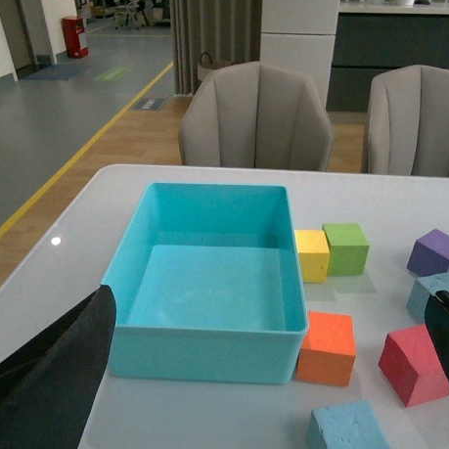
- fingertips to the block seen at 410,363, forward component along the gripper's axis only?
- The forward offset of the block seen at 410,363 from the gripper's fingertips along the gripper's pointing direction is 7.9 inches.
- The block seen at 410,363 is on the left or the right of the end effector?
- In the photo, the block seen at 410,363 is found to the right of the gripper.
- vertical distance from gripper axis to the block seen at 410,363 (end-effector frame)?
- The end-effector-frame vertical offset from the gripper line to the block seen at 410,363 comes out to 10.5 inches down.
